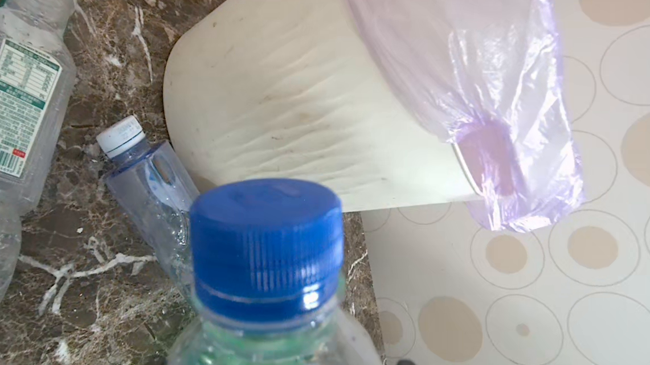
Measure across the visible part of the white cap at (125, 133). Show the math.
Actual size ≈ 3.1 cm
Endpoints: (102, 148), (140, 125)
Size in the image = √((140 − 102)² + (148 − 125)²) = 44 px
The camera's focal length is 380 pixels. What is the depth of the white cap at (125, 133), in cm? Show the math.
Depth = focal length × actual size ÷ size in the image = 380 × 3.1 ÷ 44 = 26.8 cm
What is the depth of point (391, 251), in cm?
73.4
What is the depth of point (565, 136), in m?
0.206
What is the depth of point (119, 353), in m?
0.289
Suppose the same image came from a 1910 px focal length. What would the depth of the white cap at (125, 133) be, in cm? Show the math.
Depth = focal length × actual size ÷ size in the image = 1910 × 3.1 ÷ 44 = 134.6 cm
